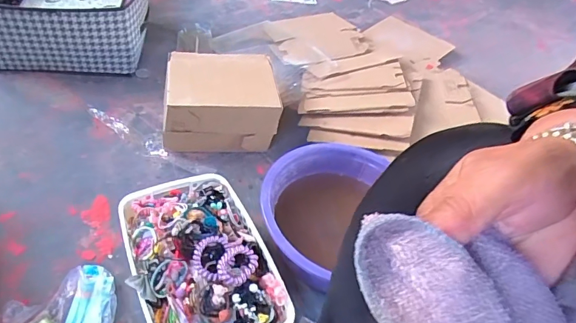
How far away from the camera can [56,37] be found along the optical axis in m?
0.94

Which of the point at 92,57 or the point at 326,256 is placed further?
the point at 92,57

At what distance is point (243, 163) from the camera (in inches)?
35.56

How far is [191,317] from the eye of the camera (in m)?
0.53

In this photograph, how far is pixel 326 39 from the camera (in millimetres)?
1165

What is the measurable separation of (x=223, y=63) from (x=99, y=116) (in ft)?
1.02

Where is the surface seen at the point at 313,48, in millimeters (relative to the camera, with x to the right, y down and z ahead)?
(64, -306, 1122)

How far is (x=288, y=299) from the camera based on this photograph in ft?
1.94

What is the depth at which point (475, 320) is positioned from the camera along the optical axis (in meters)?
0.17

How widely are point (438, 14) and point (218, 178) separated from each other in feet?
4.02

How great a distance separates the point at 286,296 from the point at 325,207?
26.3cm

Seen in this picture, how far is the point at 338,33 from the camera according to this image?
120.1 cm

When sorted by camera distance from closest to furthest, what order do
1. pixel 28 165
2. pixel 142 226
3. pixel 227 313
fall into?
pixel 227 313 → pixel 142 226 → pixel 28 165

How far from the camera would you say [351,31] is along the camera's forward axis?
1.21m

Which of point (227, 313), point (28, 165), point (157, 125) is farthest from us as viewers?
point (157, 125)

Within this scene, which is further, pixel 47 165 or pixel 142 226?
pixel 47 165

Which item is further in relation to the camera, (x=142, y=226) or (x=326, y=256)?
(x=326, y=256)

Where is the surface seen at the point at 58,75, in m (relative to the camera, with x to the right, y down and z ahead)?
(-0.598, -0.225, 1.013)

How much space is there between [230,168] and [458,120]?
1.705ft

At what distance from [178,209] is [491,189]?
540mm

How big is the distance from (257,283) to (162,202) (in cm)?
21.5

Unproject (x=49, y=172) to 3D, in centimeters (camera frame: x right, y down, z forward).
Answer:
(-48.4, 2.2, 79.4)

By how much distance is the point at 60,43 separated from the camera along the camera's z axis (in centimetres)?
95.3
